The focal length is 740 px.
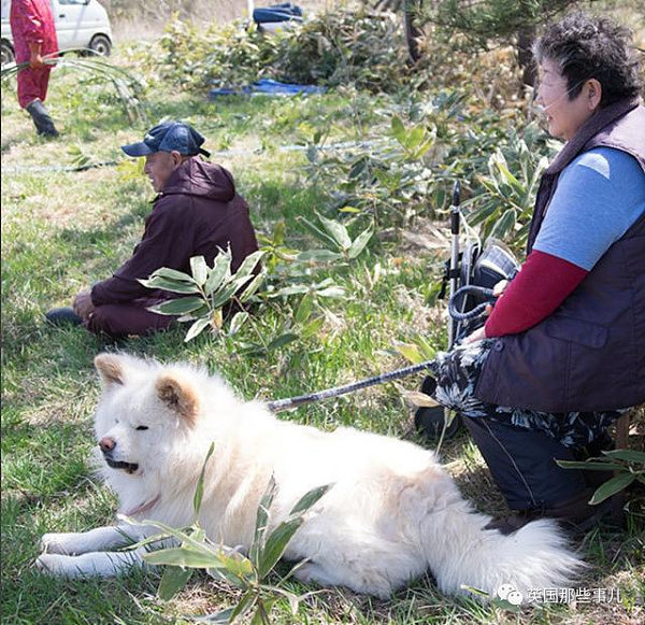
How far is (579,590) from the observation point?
2.35 m

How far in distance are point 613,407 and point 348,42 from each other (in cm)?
974

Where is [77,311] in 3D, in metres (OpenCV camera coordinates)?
(-1.58, -0.01, 4.80)

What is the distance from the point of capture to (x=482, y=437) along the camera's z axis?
8.67ft

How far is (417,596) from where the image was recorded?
2473mm

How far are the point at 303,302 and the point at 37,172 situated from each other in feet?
18.0

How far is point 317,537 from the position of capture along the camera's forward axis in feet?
8.36

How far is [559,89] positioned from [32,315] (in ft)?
13.2

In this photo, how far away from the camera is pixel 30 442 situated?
3865 mm

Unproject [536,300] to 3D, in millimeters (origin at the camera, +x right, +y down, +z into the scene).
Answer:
(664, -37, 2307)

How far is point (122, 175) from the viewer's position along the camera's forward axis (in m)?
7.30

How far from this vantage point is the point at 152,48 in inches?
486

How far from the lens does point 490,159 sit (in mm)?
4609

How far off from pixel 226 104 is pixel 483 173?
632cm

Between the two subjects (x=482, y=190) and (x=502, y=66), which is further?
(x=502, y=66)

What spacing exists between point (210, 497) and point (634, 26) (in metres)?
3.35

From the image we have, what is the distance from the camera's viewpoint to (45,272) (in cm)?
584

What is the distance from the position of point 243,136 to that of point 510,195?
5.36 m

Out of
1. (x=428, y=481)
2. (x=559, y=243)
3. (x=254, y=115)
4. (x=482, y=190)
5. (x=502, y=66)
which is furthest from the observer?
(x=254, y=115)

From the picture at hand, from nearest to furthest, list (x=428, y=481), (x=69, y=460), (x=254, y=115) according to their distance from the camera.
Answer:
(x=428, y=481) → (x=69, y=460) → (x=254, y=115)

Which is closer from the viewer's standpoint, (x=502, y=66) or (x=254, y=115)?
(x=502, y=66)

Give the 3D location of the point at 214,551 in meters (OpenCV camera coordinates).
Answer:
(-0.26, 0.58, 1.81)

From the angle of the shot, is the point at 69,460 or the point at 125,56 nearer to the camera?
the point at 69,460
